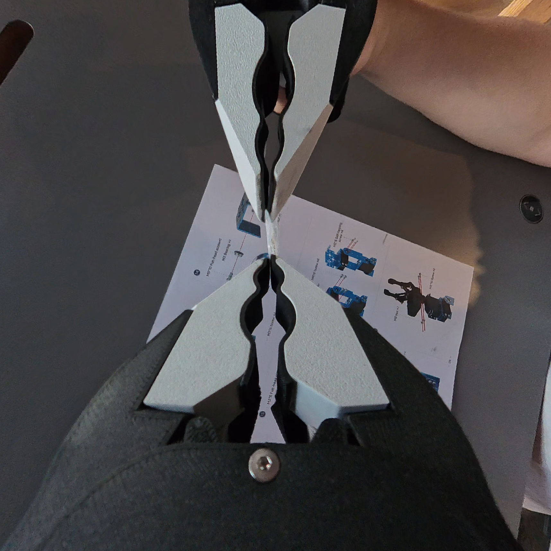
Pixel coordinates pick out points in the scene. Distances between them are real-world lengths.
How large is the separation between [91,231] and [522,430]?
1.483ft

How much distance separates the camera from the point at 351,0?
12.6 cm

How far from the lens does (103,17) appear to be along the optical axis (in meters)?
0.235

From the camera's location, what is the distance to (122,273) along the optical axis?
208 millimetres

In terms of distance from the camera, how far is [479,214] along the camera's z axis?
0.962ft

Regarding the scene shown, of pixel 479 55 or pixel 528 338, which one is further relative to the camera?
pixel 528 338

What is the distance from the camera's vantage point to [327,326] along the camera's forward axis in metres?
0.088

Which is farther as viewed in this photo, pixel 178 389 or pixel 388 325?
pixel 388 325

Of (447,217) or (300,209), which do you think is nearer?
(300,209)

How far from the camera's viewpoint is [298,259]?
24.2cm

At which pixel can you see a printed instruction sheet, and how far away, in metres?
[431, 310], 0.263 metres

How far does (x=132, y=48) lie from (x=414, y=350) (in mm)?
383

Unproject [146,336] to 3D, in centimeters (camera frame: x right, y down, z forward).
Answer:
(-10.4, 4.9, 20.5)

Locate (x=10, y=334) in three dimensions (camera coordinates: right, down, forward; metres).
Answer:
(-0.194, 0.043, 0.186)

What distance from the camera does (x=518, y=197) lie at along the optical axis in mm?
308

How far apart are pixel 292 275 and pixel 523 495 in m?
0.354

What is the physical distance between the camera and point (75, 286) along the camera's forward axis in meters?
0.200

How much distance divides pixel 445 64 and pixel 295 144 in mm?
208
